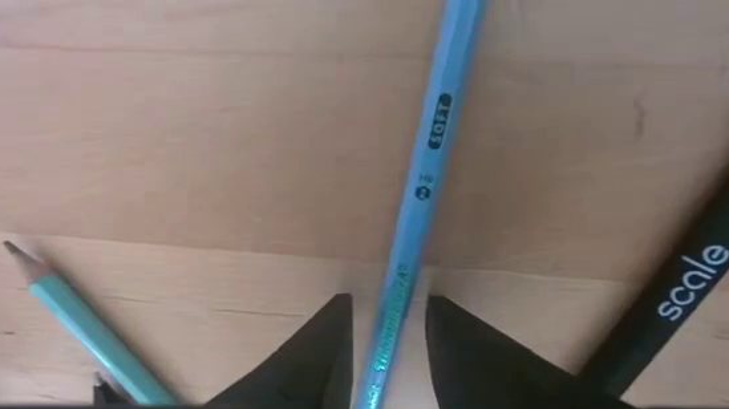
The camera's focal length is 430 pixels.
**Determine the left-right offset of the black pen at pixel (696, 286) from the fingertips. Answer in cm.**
right by 6.1 cm

